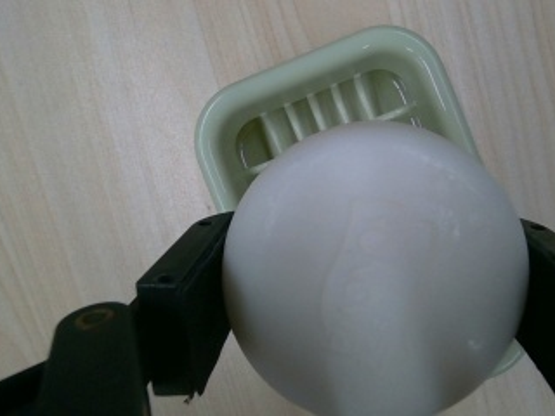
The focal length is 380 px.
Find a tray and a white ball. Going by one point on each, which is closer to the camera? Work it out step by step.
Tray: at (325, 96), depth ≈ 12.8 cm
White ball: at (373, 274), depth ≈ 6.7 cm
Depths: 6.7 < 12.8
Closer: white ball
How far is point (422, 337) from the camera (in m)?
0.068
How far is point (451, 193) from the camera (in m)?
0.069
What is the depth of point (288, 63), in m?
0.118
